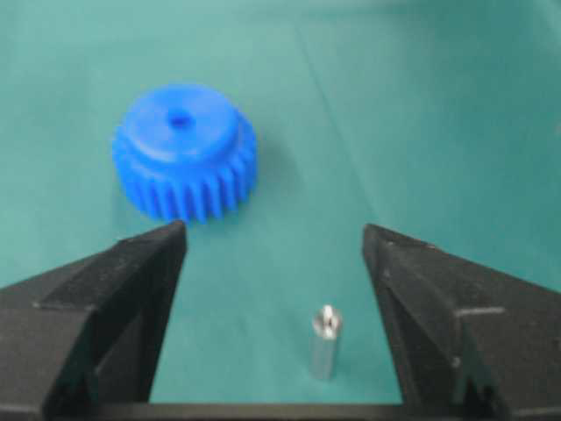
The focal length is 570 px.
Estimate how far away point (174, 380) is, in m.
0.262
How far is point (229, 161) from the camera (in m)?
0.308
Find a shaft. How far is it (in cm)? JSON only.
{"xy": [324, 343], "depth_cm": 23.0}
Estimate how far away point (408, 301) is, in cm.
12.3
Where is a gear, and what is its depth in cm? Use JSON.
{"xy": [185, 152], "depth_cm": 29.4}
